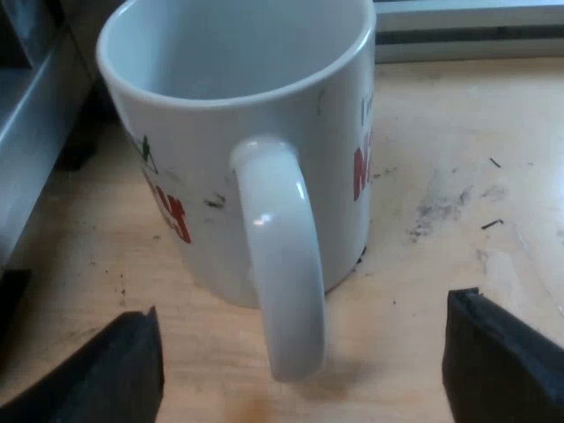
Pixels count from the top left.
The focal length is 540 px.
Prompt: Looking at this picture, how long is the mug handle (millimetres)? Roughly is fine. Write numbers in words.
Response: sixty-eight millimetres

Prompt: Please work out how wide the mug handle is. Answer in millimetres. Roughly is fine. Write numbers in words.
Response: seventeen millimetres

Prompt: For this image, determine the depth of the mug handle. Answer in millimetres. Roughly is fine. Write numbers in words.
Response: one hundred twenty-nine millimetres

